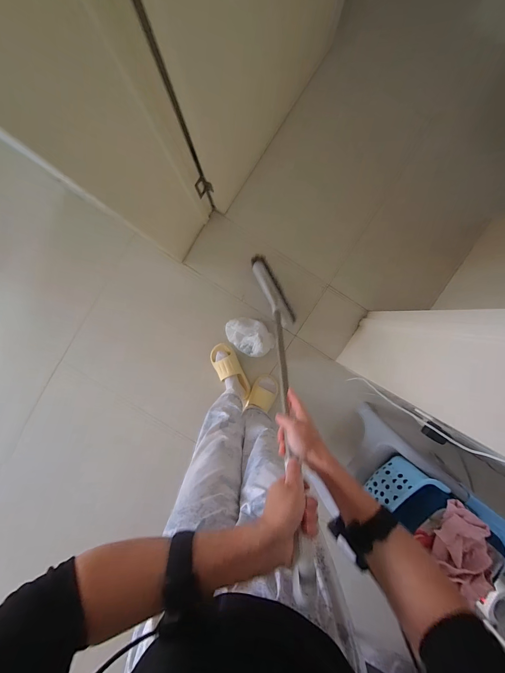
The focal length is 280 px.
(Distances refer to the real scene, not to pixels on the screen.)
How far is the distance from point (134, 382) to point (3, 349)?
818mm

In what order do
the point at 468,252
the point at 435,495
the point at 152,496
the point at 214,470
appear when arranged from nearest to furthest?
the point at 214,470
the point at 435,495
the point at 468,252
the point at 152,496

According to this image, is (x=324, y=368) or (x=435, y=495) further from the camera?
(x=324, y=368)

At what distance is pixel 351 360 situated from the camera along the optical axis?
1.005 m

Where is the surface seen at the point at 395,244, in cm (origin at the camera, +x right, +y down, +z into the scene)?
(58.8, -38.0, 113.5)

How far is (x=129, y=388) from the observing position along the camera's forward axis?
1.263m

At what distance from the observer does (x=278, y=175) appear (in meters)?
1.136

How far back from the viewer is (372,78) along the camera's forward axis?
1321mm

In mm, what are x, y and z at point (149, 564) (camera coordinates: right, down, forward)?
(-104, 230, 277)

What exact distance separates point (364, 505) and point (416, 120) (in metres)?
1.595

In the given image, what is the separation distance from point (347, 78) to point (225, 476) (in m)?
1.801

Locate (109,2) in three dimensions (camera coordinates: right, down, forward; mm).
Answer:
(-182, -426, 351)

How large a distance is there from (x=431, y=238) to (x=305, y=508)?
1.297 meters

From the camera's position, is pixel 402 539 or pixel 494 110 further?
pixel 494 110

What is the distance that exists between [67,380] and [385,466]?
49.80 inches

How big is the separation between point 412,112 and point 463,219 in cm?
57.9

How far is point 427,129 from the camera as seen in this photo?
1212mm

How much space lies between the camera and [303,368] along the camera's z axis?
1166mm

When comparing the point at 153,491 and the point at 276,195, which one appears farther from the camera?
the point at 153,491

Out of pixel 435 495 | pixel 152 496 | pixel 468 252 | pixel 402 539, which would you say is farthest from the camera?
pixel 152 496

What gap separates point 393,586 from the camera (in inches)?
12.63

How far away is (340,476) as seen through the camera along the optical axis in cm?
39.7

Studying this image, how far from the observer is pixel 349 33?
129.4 centimetres
